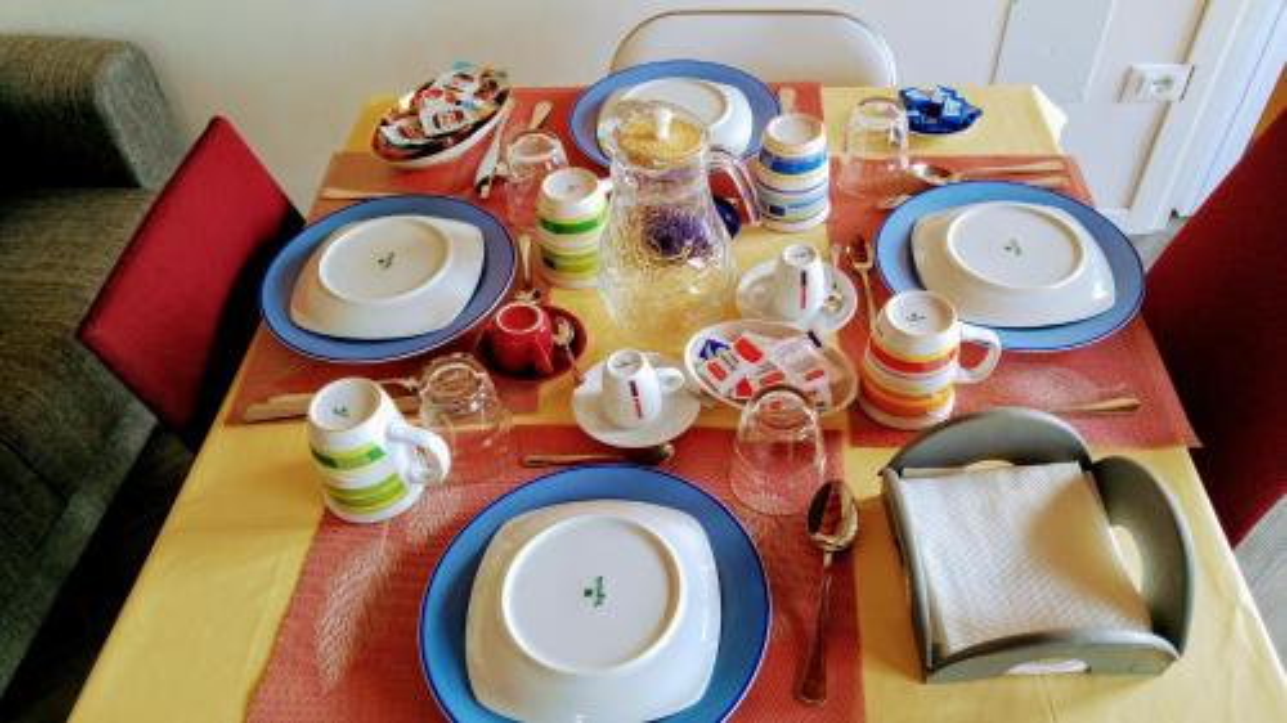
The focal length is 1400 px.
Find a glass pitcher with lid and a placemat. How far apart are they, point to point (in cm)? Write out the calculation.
Glass pitcher with lid: pixel (667, 225), depth ≈ 134.5 cm
Placemat: pixel (397, 567), depth ≈ 114.4 cm
Gap in the image plane ≈ 37.3 cm
Depth gap = 134.5 - 114.4 = 20.1 cm
Total distance = sqrt(gap in the image plane^2 + depth gap^2) = sqrt(37.3^2 + 20.1^2) = 42.4 cm
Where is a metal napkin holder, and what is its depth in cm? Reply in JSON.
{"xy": [1120, 510], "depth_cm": 108.2}
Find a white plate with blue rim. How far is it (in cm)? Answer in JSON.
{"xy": [601, 487], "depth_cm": 115.9}
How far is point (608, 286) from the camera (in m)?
1.369
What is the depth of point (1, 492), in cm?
180.5
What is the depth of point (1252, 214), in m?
1.342
